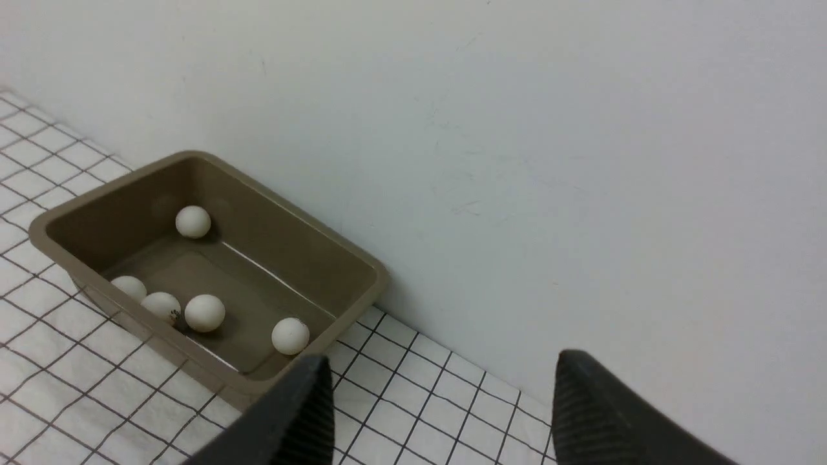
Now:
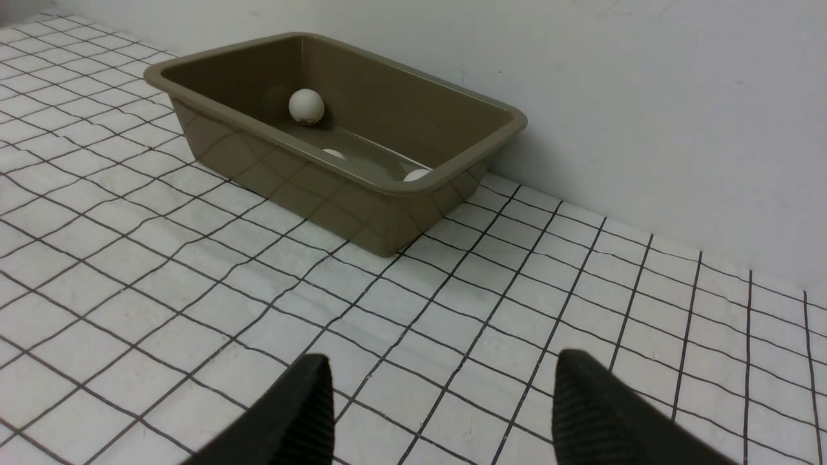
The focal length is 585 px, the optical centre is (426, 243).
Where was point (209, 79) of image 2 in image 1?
[92, 222]
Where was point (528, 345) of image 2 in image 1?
out of view
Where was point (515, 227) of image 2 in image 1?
[372, 368]
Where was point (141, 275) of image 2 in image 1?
[22, 446]
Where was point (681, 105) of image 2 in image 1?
[512, 287]
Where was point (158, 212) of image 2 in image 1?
[40, 364]
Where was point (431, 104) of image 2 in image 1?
[307, 246]
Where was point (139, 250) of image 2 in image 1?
[21, 415]
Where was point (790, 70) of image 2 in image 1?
[591, 284]
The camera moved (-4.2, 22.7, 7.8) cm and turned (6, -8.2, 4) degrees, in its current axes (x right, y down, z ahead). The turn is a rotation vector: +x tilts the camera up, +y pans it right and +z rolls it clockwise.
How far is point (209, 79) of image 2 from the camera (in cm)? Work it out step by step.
In image 1: (92, 222)
Lens distortion: small
Corrected for the turn = (92, 222) rotated by (-6, 8.2, -4) degrees = (196, 302)
Shift in y = 302 - 79 = 223 px
Pixels from centre = 302 - 243 = 59 px
Depth = (focal length * move down - pixels from centre * move ahead) / shift = (585 * 22.7 - 59 * 7.8) / 223 = (13279.5 - 460.2) / 223 = 12819.3 / 223 = 57.5 cm
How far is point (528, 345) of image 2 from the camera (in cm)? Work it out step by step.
In image 1: out of view, so can't triangulate
Estimated depth: about 43.7 cm
